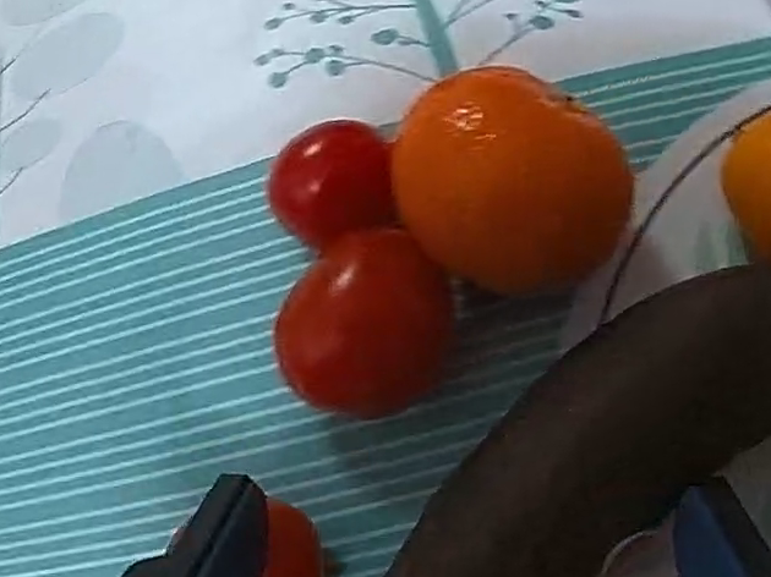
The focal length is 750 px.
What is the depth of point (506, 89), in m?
0.129
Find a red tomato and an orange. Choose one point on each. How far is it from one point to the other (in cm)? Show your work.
Red tomato: at (367, 324), depth ~ 13.1 cm
Orange: at (510, 181), depth ~ 12.4 cm
Gap in the image plane ~ 3.4 cm
Depth gap = 13.1 - 12.4 = 0.7 cm
Straight-line distance = sqrt(gap in the image plane**2 + depth gap**2) = sqrt(3.4**2 + 0.7**2) = 3.5 cm
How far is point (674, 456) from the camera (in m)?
0.119
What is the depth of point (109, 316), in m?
0.161
